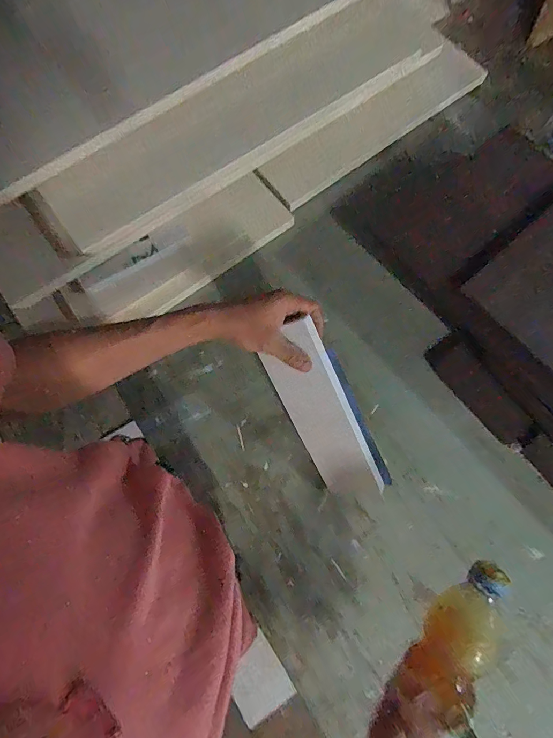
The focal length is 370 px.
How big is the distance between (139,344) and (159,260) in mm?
274

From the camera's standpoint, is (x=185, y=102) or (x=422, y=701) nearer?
(x=422, y=701)

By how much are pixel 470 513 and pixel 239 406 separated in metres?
0.40

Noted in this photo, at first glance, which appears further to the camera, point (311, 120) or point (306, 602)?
point (311, 120)

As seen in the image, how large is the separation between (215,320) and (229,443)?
241 millimetres

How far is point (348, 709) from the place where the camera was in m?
0.48

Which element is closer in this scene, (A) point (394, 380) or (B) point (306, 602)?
(B) point (306, 602)

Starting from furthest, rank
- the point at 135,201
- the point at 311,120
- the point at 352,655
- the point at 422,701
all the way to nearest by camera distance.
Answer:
1. the point at 311,120
2. the point at 135,201
3. the point at 352,655
4. the point at 422,701

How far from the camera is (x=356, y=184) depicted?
691 mm

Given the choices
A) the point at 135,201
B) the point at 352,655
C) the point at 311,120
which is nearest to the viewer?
the point at 352,655

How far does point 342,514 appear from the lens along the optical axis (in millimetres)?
558

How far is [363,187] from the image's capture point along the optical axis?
2.246ft

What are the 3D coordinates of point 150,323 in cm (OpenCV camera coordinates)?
(-13.7, -4.9, 40.2)

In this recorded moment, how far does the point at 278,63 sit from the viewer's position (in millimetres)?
646

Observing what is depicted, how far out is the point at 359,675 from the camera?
495 millimetres

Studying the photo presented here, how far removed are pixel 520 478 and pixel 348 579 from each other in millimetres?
311

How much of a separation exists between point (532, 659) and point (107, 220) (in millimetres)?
879

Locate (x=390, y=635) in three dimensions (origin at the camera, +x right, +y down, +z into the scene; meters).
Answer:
(0.158, 0.369, 0.505)

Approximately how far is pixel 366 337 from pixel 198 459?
0.35m

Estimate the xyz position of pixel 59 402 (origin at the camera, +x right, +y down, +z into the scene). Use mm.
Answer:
(-224, 34, 380)

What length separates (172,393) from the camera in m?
0.60

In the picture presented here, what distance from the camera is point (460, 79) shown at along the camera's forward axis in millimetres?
733

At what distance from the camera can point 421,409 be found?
60.7cm
